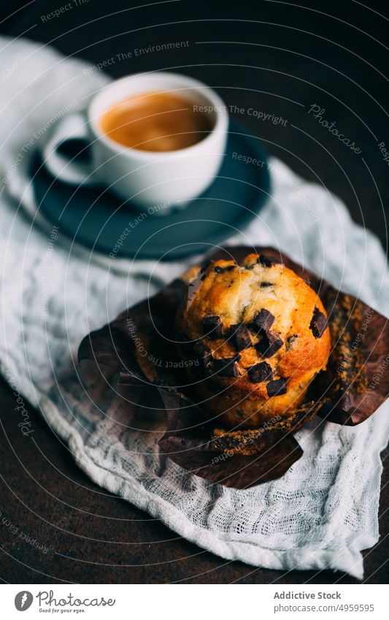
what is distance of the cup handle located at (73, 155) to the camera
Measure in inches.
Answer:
19 in
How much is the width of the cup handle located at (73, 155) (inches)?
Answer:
1 in
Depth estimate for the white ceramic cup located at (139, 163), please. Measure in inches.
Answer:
17 in
